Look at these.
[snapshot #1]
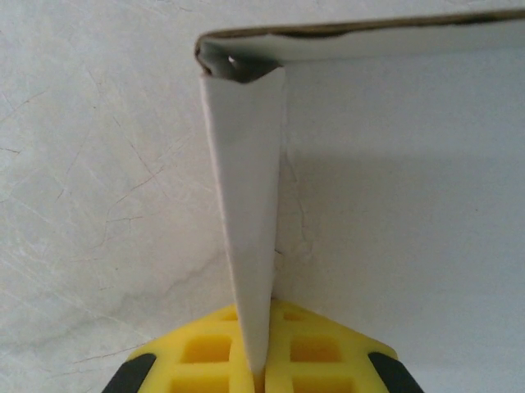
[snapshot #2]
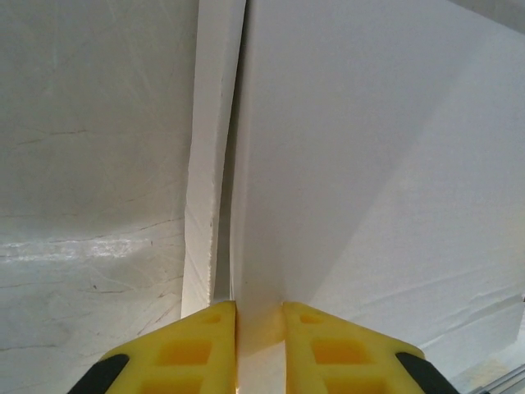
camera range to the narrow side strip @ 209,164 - 9.8 cm
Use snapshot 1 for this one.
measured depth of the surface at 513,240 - 11.4 cm
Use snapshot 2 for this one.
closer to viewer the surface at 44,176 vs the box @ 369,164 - the surface at 44,176
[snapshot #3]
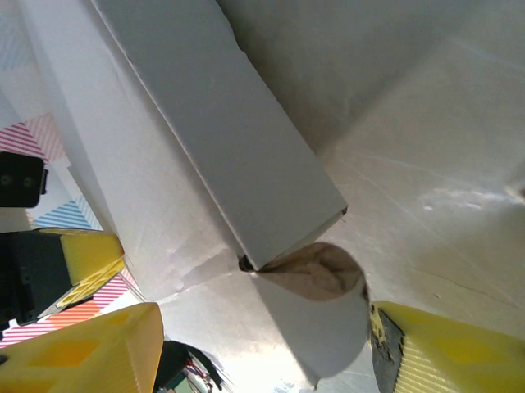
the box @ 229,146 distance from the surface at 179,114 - 1.4 cm
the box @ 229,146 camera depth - 7.5 cm
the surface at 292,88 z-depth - 8.6 cm
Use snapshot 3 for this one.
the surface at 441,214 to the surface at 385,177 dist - 1.5 cm
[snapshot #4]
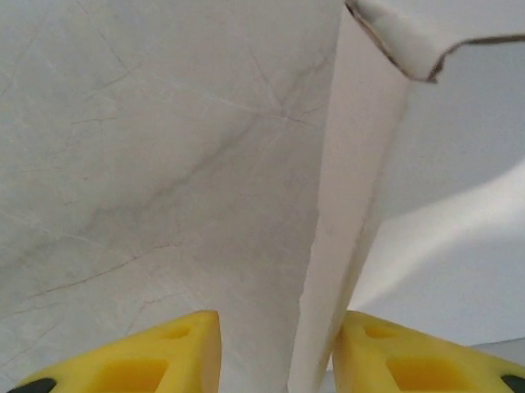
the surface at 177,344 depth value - 7.6 cm
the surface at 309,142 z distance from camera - 15.3 cm
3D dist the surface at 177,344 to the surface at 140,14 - 10.8 cm
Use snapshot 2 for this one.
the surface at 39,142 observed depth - 8.7 cm
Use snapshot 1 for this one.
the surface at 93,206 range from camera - 11.8 cm
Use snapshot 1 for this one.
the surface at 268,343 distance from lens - 6.7 cm
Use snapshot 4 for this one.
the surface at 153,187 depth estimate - 13.8 cm
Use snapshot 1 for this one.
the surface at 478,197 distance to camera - 11.5 cm
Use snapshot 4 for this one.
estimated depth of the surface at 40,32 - 12.9 cm
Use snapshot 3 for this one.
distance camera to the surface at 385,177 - 8.0 cm
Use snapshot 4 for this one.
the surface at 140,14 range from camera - 13.7 cm
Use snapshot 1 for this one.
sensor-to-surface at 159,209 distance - 11.7 cm
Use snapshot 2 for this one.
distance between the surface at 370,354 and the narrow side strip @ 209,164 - 6.5 cm
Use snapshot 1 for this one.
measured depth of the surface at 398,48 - 11.5 cm
